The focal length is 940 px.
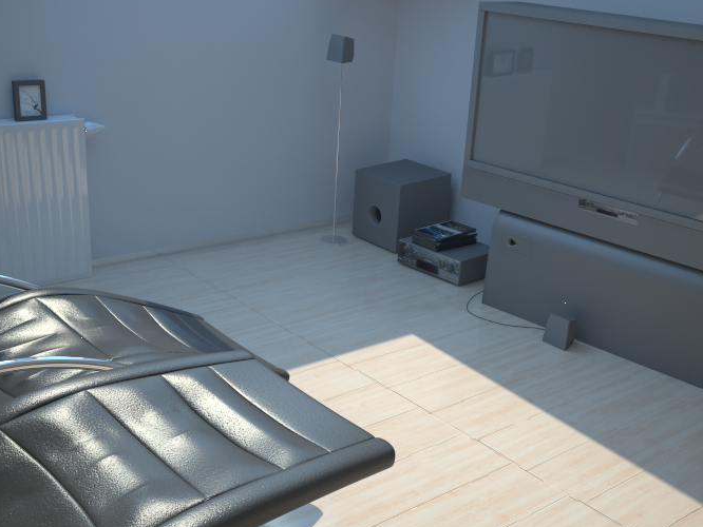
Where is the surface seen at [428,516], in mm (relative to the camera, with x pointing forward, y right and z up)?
(2943, 243, -807)

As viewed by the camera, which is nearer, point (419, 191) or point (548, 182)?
point (548, 182)

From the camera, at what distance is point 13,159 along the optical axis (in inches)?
172

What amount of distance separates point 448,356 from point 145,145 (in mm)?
1966

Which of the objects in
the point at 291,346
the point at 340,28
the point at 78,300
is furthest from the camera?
the point at 340,28

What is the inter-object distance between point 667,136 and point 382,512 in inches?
79.6

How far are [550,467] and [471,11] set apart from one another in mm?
2889

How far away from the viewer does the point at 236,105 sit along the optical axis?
5.17 metres

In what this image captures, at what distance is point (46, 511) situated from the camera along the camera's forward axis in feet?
6.03

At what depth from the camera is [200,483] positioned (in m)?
1.83

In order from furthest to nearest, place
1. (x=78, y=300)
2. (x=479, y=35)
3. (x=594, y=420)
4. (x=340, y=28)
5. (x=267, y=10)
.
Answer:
(x=340, y=28), (x=267, y=10), (x=479, y=35), (x=594, y=420), (x=78, y=300)

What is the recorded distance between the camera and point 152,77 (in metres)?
4.81

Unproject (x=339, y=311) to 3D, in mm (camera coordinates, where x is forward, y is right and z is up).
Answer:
(4517, -57, -232)

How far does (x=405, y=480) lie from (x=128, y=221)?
245 centimetres

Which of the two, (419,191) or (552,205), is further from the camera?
(419,191)

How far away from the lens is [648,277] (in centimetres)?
401

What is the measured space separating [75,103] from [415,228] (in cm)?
195

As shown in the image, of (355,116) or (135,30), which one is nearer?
(135,30)

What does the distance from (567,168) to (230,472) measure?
283 cm

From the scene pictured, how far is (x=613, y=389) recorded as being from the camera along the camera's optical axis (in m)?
3.86

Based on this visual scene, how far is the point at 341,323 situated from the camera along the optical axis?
4.39 metres

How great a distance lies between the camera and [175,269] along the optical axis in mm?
4947

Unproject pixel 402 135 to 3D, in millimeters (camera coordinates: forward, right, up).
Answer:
(5835, 320, 795)
